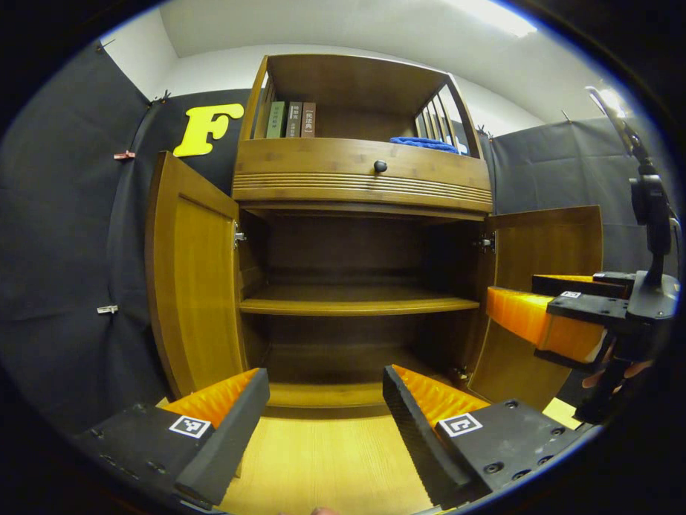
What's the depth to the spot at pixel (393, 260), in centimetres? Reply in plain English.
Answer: Roughly 83.0 cm from the viewpoint.
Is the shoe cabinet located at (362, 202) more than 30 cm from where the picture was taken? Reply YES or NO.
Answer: YES
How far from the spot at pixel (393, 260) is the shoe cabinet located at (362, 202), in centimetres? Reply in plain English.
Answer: Close to 42.9 cm.
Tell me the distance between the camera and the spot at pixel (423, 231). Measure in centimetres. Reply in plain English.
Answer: It's roughly 84.0 cm from the lens.
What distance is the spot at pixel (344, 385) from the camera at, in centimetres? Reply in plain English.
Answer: Depth: 59.7 cm.
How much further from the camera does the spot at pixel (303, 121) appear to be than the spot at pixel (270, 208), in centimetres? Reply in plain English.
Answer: Something like 20.1 cm.
